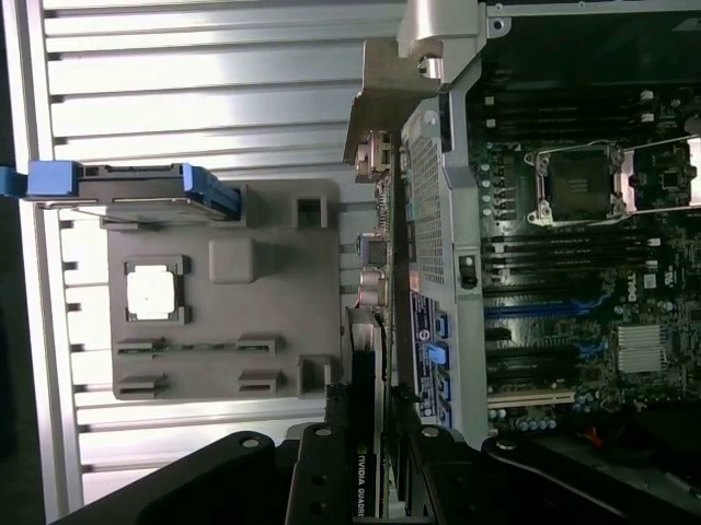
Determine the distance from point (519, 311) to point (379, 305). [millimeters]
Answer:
299
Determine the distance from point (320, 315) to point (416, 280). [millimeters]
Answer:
102
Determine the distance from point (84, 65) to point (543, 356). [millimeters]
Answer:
522
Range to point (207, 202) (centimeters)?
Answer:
29.1
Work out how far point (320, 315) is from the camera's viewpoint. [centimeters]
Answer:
41.6
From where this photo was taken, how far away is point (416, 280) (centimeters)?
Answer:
37.6
